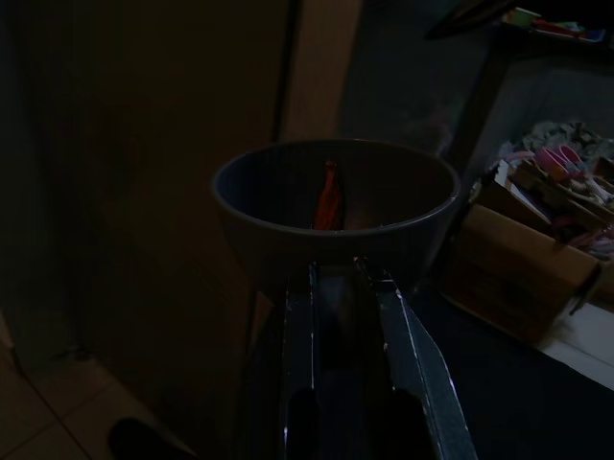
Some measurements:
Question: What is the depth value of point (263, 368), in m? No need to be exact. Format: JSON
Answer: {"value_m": 0.07}

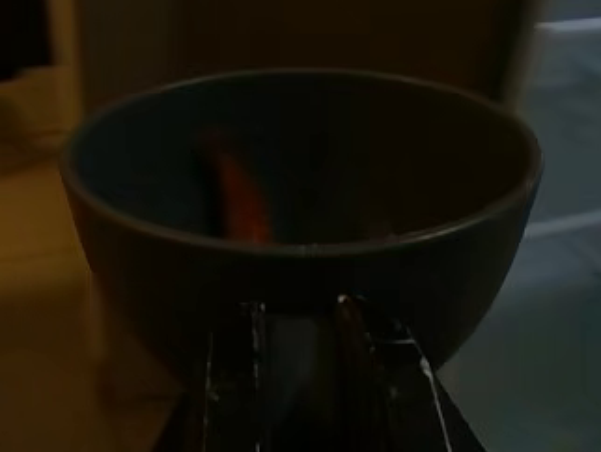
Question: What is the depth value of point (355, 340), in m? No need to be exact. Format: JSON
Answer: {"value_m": 0.09}

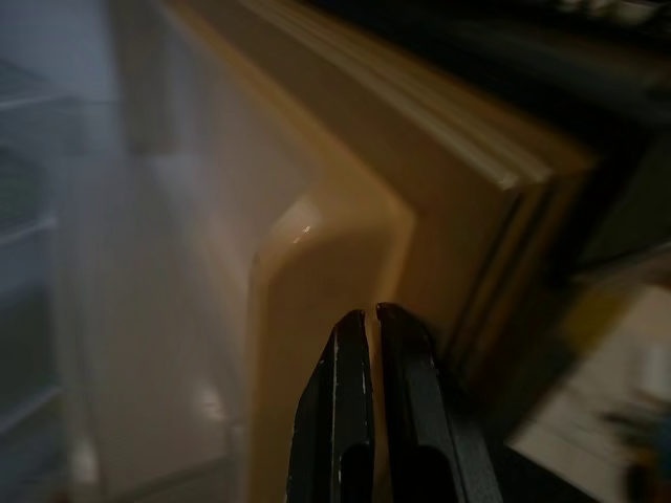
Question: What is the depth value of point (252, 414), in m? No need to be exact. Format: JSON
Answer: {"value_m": 0.13}

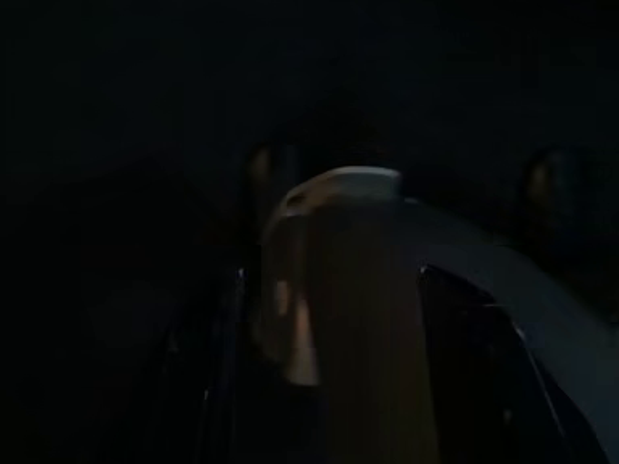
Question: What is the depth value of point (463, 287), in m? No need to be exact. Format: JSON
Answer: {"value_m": 0.10}

